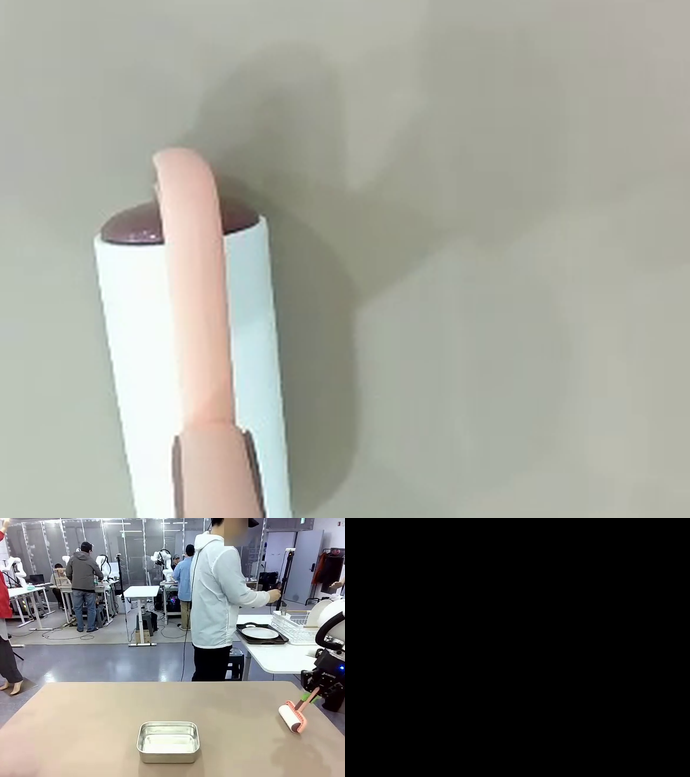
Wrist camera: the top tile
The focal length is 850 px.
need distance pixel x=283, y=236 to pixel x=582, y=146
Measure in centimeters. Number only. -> 9
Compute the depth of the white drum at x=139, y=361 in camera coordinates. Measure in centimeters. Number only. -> 21
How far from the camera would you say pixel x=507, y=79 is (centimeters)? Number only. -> 22
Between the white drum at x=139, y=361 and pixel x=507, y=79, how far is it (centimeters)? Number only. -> 12
